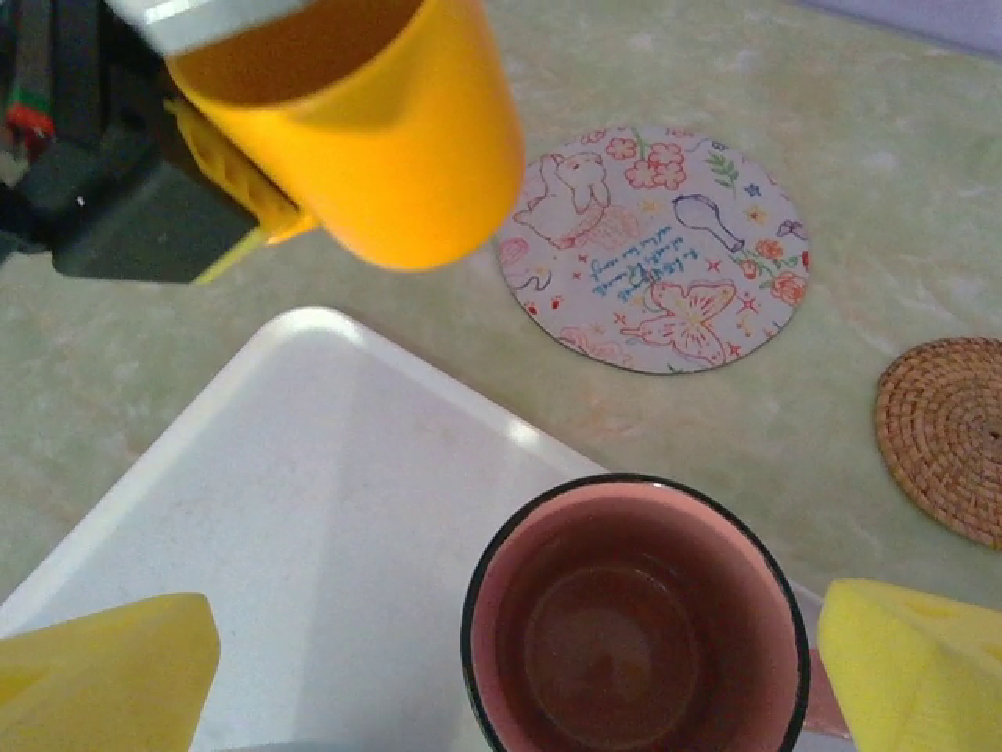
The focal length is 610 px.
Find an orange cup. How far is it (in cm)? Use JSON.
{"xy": [370, 105], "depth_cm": 14.3}
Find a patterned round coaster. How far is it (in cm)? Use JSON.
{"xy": [941, 390], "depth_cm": 29.4}
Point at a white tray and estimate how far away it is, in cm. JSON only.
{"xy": [329, 492], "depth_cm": 30.5}
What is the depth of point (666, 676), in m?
0.246
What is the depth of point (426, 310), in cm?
35.2
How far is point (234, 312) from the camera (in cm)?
36.5
